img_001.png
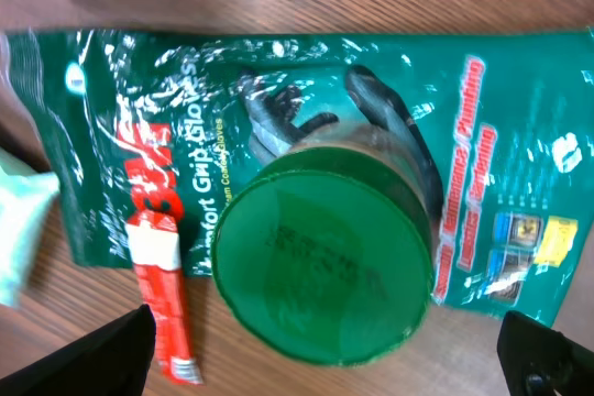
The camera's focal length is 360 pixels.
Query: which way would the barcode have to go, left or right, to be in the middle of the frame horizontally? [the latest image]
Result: right
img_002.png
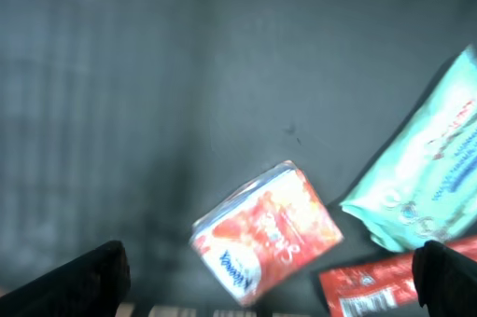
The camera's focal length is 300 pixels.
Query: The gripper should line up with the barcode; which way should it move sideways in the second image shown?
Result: right
